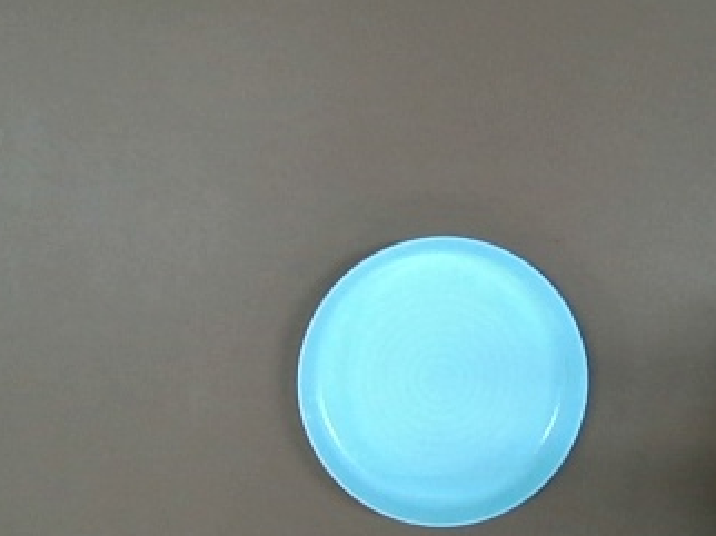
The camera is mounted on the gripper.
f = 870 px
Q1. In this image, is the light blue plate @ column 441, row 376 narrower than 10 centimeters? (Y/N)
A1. N

